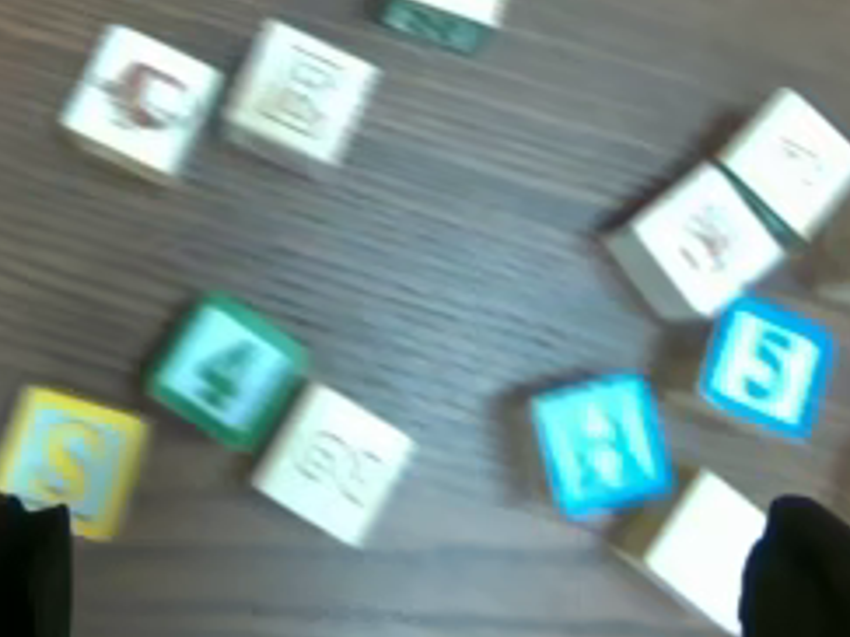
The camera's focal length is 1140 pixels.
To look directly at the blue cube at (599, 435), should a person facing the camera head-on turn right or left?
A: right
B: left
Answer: B
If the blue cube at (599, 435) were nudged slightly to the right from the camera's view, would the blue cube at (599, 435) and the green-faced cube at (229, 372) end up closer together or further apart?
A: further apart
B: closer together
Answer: A
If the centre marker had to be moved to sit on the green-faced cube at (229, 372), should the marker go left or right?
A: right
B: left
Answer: B
